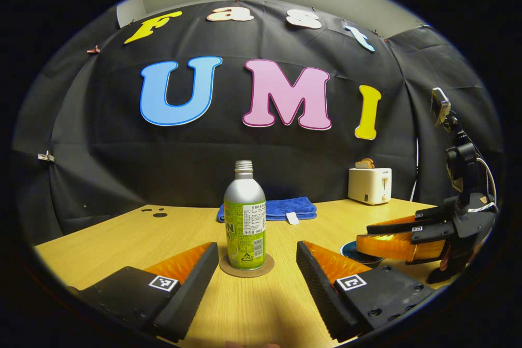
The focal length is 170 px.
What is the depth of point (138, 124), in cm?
47.9
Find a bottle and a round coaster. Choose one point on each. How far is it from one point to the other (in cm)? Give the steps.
Bottle: pixel (244, 200), depth: about 22.2 cm
Round coaster: pixel (237, 273), depth: about 21.5 cm
Difference in the image plane: about 14.0 cm
Depth difference = 22.2 - 21.5 = 0.7 cm
Straight-line distance = sqrt(difference in the image plane^2 + depth difference^2) = sqrt(14.0^2 + 0.7^2) = 14.0 cm
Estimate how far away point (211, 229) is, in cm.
41.2
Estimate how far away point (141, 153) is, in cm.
50.5
